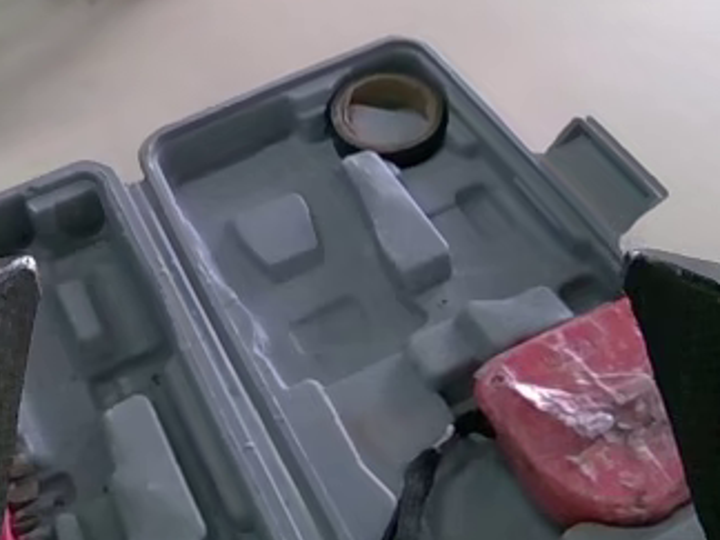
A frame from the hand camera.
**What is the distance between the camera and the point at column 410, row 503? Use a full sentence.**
The camera depth at the point at column 410, row 503 is 9.2 in.

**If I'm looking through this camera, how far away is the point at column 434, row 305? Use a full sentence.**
The depth of the point at column 434, row 305 is 11.1 in.

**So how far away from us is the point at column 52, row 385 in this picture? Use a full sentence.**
The distance from the camera to the point at column 52, row 385 is 10.4 in.

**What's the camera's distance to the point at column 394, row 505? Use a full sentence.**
The distance between the lens and the point at column 394, row 505 is 9.4 in.

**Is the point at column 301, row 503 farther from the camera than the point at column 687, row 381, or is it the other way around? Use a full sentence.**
Between the point at column 301, row 503 and the point at column 687, row 381, the object deeper in the scene is the point at column 301, row 503.

